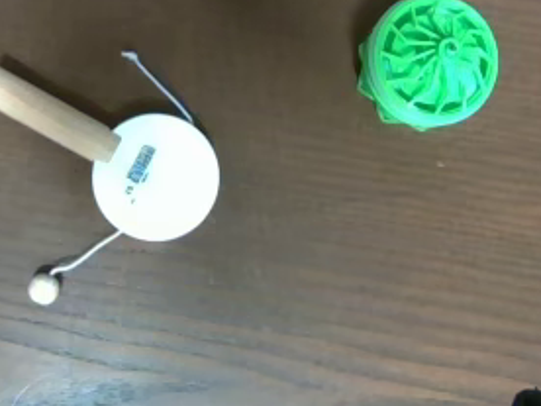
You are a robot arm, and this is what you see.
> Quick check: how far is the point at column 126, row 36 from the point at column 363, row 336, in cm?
Around 15.8 centimeters.
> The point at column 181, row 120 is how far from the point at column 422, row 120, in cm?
Around 9.4 centimeters.
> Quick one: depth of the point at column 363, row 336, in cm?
Around 27.2 centimeters.
